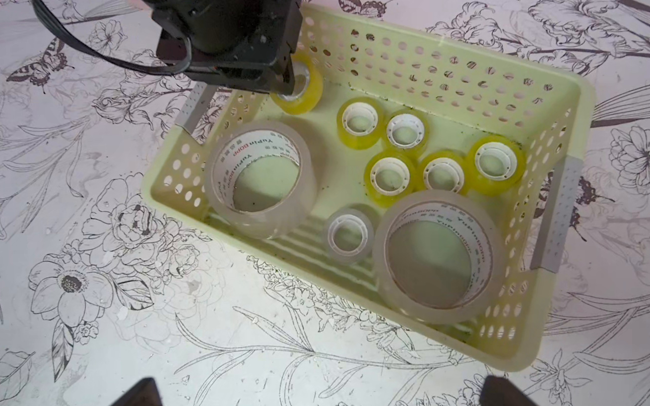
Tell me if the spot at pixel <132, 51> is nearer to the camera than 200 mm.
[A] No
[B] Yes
A
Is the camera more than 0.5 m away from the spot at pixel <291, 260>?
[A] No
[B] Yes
A
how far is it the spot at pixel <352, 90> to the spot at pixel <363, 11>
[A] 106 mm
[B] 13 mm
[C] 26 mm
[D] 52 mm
A
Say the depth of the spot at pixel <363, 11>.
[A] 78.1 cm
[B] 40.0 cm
B
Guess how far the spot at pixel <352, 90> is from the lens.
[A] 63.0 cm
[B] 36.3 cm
B
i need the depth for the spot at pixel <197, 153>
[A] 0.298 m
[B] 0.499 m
A
